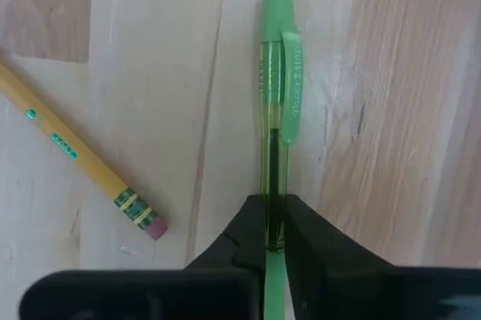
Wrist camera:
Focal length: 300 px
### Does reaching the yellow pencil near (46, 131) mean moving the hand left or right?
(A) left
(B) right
(A) left

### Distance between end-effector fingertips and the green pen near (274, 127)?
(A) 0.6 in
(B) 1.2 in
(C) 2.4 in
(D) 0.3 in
(B) 1.2 in

